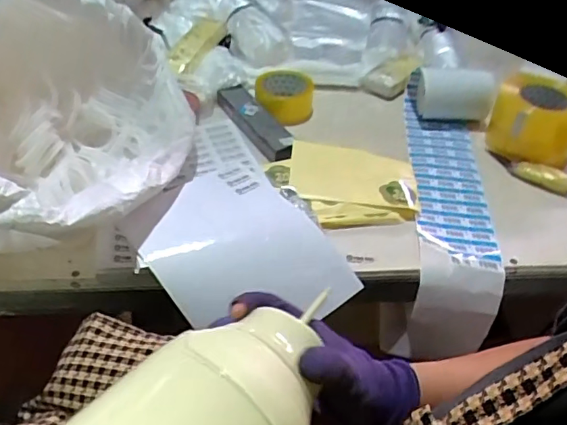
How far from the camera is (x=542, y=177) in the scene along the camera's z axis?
79.0 centimetres

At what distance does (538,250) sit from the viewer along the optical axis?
688mm

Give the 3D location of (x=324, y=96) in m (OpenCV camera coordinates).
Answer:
(0.070, -0.202, 0.916)

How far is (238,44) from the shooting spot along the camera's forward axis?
3.174 ft

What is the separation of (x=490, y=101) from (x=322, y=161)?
303mm

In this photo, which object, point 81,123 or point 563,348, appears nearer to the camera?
point 563,348

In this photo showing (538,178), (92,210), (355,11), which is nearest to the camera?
(92,210)

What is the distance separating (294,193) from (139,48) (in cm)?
29.1

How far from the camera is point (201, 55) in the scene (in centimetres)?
95.6

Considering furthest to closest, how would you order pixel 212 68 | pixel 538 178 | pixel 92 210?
pixel 212 68 > pixel 538 178 > pixel 92 210

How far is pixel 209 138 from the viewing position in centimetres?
78.5

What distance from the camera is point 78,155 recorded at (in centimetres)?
66.8

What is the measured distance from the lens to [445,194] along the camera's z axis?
774 millimetres

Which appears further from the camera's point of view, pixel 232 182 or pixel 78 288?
pixel 232 182

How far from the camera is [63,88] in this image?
0.673 metres

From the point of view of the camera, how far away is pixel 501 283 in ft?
2.203

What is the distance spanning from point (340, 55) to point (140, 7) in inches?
15.78

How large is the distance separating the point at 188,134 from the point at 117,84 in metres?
0.122

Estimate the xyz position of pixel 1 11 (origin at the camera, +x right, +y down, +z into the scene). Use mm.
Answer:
(-304, -217, 570)

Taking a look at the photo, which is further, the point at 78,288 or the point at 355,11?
the point at 355,11

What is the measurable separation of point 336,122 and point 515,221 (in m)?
0.330

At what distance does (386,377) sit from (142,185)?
34.9cm

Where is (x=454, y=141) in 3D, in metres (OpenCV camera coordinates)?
(0.279, -0.116, 0.862)
